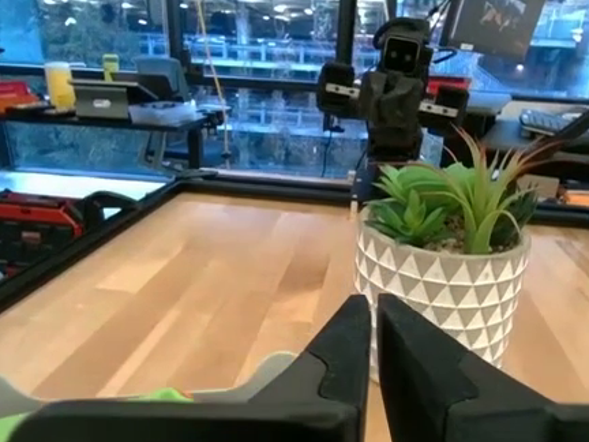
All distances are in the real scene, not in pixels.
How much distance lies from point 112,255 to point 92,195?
152 millimetres

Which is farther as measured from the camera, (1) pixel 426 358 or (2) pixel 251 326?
(2) pixel 251 326

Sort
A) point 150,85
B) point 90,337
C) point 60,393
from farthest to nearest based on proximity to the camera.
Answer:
point 150,85, point 90,337, point 60,393

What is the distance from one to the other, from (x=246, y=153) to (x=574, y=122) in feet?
10.197

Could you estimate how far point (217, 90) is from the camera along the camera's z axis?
11.593ft

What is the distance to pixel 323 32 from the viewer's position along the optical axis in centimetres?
337.1

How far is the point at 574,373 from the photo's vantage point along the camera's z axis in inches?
14.15

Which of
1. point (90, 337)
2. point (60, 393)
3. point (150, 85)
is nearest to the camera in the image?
point (60, 393)

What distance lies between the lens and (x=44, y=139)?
372.5cm

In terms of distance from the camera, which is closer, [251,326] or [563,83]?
[251,326]

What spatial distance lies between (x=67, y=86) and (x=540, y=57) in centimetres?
323.0

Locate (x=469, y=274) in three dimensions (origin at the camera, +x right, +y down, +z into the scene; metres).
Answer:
(0.115, 0.035, 0.279)

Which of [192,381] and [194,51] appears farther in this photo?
[194,51]

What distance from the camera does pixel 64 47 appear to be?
11.808 ft

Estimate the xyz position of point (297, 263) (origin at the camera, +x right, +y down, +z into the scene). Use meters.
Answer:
(0.005, 0.053, 0.547)

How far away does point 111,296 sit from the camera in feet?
1.515

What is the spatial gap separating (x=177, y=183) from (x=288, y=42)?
2922 mm

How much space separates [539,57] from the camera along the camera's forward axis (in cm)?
328.5

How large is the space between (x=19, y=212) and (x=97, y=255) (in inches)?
75.07

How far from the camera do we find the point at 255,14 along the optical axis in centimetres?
339.3

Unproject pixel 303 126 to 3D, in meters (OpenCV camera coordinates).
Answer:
(0.076, -0.744, 3.506)

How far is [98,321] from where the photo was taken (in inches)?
16.59

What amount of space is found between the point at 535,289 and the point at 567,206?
0.333 m
